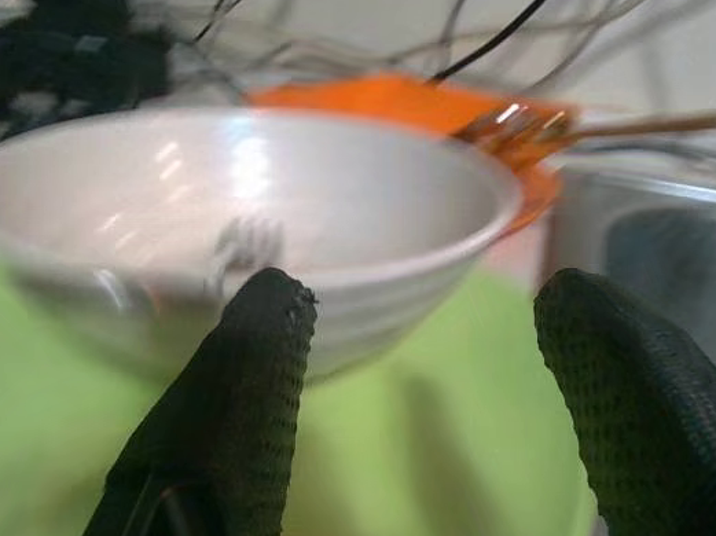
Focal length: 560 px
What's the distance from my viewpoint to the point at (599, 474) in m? 0.077
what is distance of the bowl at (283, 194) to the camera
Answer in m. 0.223
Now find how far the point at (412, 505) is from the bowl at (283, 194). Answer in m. 0.130
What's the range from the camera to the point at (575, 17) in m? 0.482
